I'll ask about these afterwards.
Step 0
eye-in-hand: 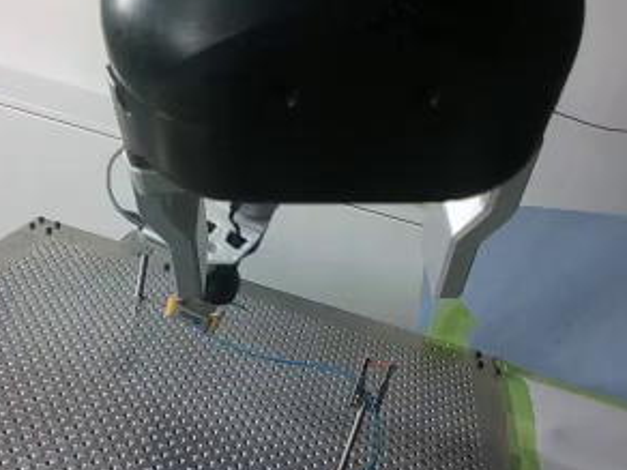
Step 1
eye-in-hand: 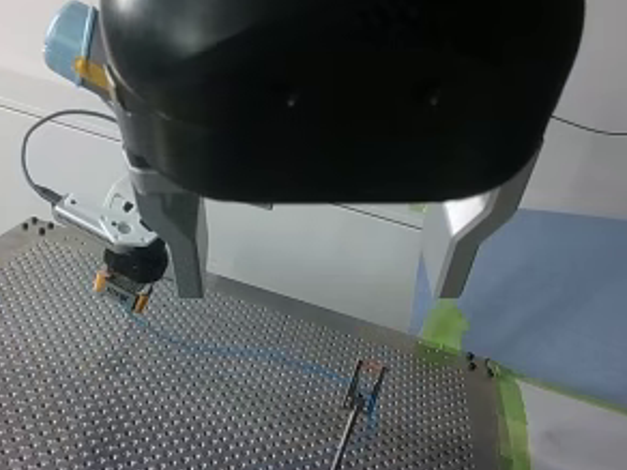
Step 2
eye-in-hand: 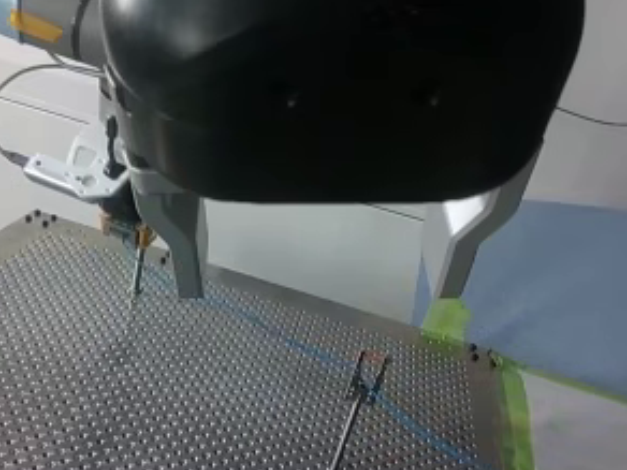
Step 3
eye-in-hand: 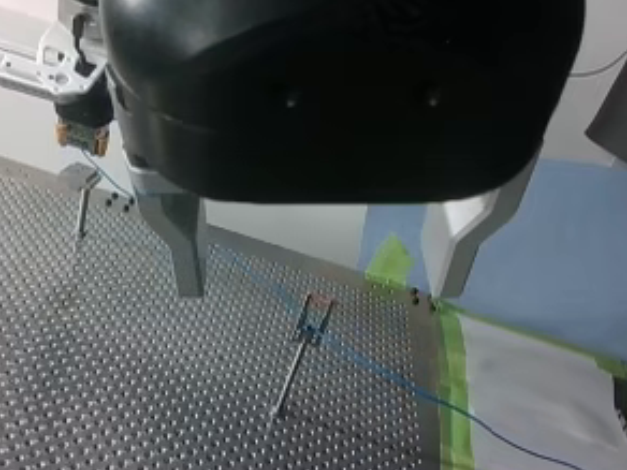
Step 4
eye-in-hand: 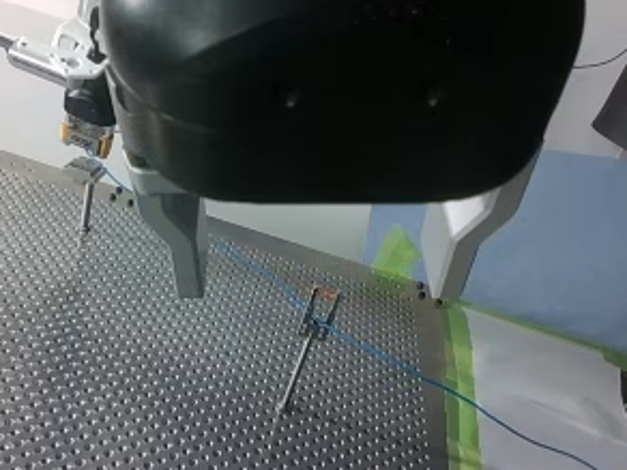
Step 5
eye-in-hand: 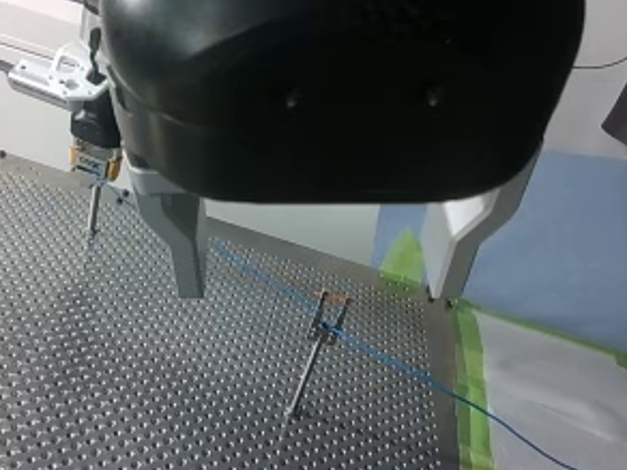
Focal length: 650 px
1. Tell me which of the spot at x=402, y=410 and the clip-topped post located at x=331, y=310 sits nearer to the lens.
The clip-topped post located at x=331, y=310 is closer to the camera.
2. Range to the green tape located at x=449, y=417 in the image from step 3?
It's roughly 0.842 m from the lens.
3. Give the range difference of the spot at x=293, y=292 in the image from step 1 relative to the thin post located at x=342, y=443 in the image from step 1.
0.898 m, approximately.
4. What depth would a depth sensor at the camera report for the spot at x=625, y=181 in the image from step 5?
Looks like 1.415 m.
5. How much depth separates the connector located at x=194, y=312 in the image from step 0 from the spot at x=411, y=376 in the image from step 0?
The spot at x=411, y=376 in the image from step 0 is farther by 0.198 m.
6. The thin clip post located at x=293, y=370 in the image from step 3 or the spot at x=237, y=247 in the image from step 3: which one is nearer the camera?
The thin clip post located at x=293, y=370 in the image from step 3, it seems.
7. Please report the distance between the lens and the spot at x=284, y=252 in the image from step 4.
Looks like 1.060 m.
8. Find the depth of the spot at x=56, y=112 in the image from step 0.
Close to 1.545 m.
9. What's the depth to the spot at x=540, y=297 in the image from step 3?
It's 1.259 m away.
